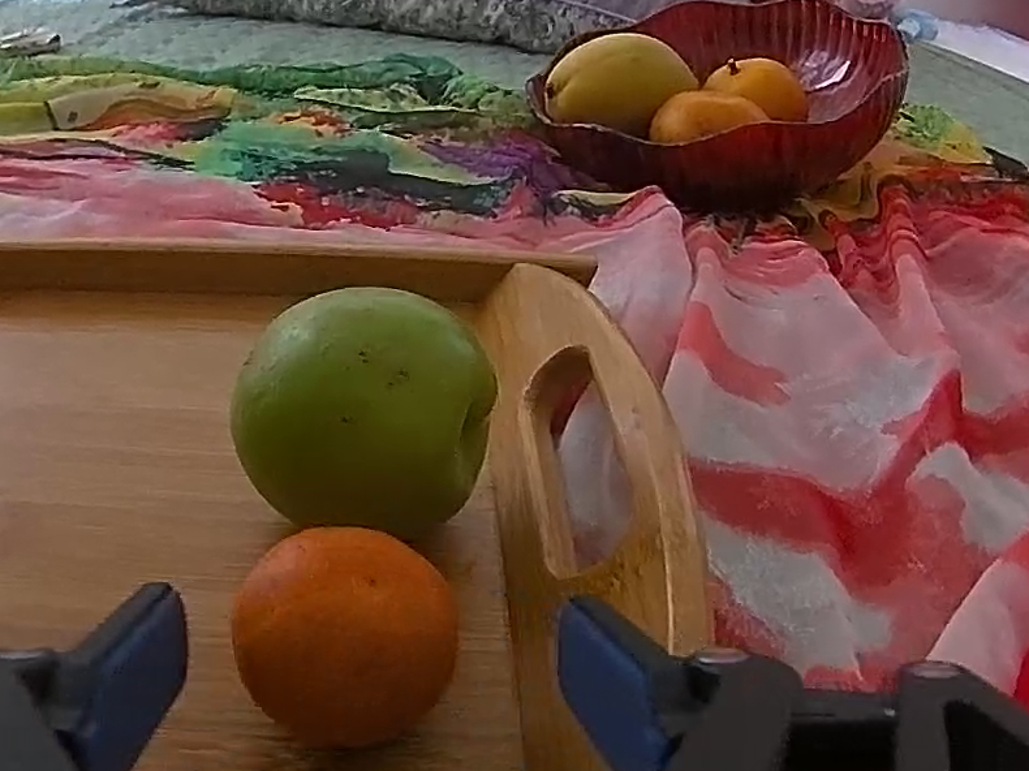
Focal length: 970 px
Operator: Does the orange at (347, 630) stretch wider than 9.6 cm? Write 1 for yes and 0 for no.
Robot: 0
Operator: So how far is the orange at (347, 630) from the red bowl at (845, 60)? Answer in centimeters. Leave out the unit.
Robot: 47.6
Operator: Let me know the depth of the red bowl. Answer in centimeters. Leave out the unit.
Robot: 48.4
Operator: How far away from the viewer does the orange at (347, 630) sit? Answer in centimeters. Leave out the unit.
Robot: 15.8
